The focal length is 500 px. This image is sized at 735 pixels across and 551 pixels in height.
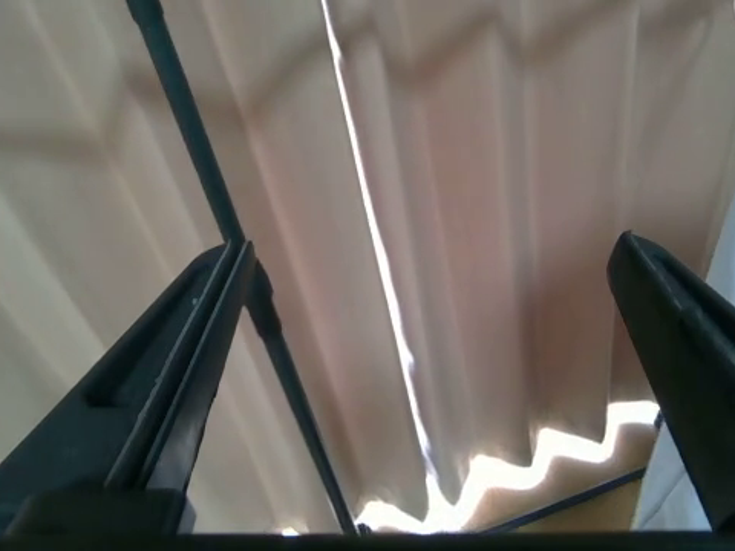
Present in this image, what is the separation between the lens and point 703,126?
2.272ft

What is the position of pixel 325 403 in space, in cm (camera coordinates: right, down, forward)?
(-6.8, 20.5, 80.2)

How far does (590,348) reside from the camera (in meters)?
0.883

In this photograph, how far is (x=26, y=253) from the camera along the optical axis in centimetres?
54.0

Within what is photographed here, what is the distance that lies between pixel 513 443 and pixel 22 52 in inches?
38.14

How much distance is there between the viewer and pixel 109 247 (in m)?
0.565

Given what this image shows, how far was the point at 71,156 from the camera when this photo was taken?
1.657 feet

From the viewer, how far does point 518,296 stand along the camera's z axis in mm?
769

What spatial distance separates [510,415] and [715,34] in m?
0.689

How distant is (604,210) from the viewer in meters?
0.724

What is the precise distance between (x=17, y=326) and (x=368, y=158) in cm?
43.7

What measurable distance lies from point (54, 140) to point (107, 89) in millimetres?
76

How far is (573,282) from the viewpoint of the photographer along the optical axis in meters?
0.786

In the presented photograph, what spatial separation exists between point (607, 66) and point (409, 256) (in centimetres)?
34.1

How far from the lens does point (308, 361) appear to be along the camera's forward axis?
0.754m

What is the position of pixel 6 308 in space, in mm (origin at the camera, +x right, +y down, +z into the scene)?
(-392, 36, 556)

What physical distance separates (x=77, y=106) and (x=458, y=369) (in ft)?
2.065

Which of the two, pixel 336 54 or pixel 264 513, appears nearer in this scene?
pixel 336 54

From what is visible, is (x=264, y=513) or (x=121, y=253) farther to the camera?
(x=264, y=513)

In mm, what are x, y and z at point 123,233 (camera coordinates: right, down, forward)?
(-264, -46, 550)
